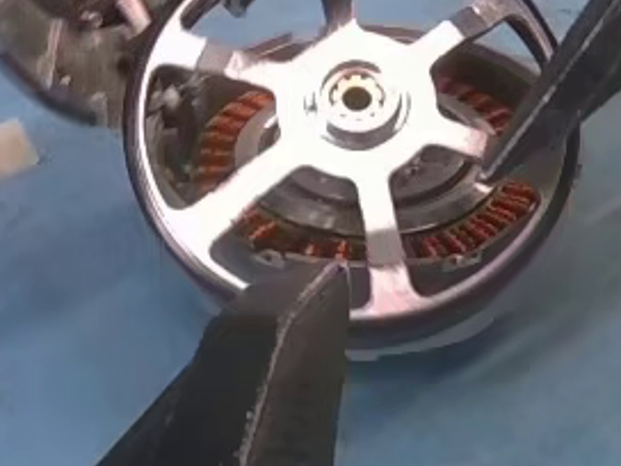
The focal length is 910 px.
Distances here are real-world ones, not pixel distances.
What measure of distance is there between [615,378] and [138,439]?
0.430ft

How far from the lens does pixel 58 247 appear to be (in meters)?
0.22

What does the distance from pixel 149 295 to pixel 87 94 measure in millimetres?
48

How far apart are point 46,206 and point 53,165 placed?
0.059ft

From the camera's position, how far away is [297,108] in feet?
0.56

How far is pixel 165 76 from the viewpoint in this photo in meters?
0.18

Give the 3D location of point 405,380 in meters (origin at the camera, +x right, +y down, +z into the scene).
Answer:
(0.020, 0.030, 0.185)

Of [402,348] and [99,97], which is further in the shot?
[99,97]

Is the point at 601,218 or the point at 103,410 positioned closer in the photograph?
the point at 103,410

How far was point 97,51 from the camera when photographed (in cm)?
18.7

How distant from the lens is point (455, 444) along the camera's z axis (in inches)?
6.78

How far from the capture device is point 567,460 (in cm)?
16.6

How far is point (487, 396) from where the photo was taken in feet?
0.59

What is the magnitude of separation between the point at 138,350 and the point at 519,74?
0.10 meters

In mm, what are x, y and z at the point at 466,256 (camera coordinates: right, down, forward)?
(29, 4, 161)

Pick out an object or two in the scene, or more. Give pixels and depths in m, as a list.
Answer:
- spoked rotor [355, 110]: 0.169 m
- motor housing [423, 304]: 0.157 m

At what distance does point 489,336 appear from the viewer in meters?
0.19

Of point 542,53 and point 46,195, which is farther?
point 46,195
